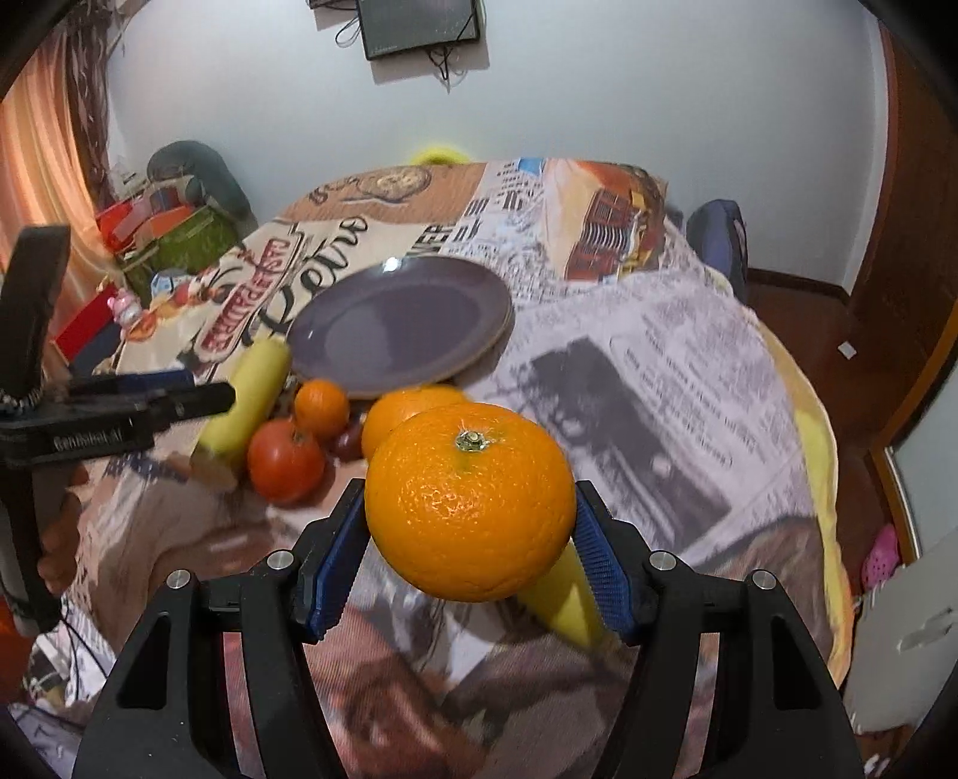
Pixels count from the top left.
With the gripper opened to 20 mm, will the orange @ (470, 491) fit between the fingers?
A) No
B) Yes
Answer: A) No
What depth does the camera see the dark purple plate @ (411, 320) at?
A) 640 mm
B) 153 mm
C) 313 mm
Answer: C) 313 mm
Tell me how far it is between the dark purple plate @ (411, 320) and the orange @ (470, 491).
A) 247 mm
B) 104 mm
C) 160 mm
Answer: A) 247 mm
